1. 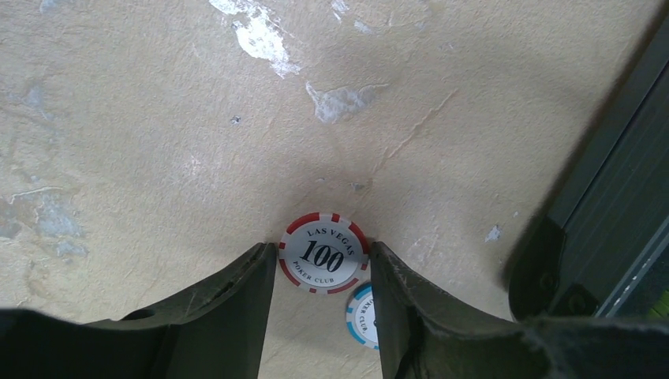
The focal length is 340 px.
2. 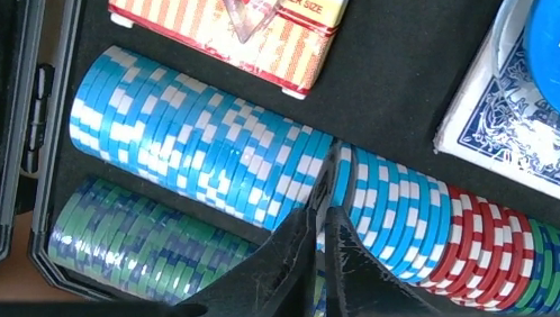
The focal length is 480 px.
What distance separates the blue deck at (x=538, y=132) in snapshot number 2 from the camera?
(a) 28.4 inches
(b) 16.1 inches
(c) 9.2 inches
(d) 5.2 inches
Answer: d
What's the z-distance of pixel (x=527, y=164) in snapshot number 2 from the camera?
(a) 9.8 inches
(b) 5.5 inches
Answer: b
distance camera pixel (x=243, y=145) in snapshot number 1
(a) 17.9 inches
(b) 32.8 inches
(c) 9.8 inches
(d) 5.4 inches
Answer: d
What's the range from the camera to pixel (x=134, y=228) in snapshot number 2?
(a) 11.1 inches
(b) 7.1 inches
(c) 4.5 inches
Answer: b
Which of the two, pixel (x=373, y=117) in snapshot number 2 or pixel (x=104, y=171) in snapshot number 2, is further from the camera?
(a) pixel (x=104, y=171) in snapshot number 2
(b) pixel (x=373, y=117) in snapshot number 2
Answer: a
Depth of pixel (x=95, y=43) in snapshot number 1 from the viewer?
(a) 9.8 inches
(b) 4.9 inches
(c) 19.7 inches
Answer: b
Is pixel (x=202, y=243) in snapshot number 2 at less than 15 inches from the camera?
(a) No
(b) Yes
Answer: b
